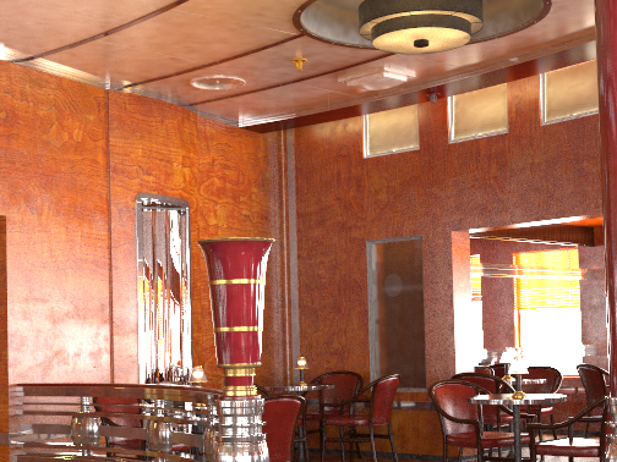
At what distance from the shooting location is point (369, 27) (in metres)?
7.04

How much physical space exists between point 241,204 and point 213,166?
1.81 feet

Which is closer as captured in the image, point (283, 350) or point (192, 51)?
point (192, 51)

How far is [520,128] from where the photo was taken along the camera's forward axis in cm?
920

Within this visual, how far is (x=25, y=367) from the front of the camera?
7665 mm

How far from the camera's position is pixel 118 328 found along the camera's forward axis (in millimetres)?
8546

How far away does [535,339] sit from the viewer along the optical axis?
425 inches

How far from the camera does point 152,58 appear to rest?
7978mm

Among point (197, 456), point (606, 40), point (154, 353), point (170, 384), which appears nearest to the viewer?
point (606, 40)

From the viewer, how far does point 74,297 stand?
817cm

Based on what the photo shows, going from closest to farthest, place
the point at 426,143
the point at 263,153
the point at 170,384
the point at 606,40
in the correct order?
1. the point at 606,40
2. the point at 170,384
3. the point at 426,143
4. the point at 263,153

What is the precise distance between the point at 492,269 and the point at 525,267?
22.5 inches

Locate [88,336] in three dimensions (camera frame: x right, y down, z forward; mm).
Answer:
(-1683, 812, 8284)

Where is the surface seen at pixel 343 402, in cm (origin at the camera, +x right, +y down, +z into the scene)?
(29, 144, 904)

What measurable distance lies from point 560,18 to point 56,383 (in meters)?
4.20

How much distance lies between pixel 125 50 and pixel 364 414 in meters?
3.79

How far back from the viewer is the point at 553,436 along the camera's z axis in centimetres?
993

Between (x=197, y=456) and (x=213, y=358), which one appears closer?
(x=197, y=456)

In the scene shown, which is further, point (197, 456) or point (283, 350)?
point (283, 350)

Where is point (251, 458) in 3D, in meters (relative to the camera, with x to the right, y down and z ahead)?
(-0.27, 1.08, 5.11)

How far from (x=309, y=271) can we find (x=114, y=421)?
3602 millimetres

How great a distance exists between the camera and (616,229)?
15.3 feet

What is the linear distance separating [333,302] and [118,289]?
8.74 ft
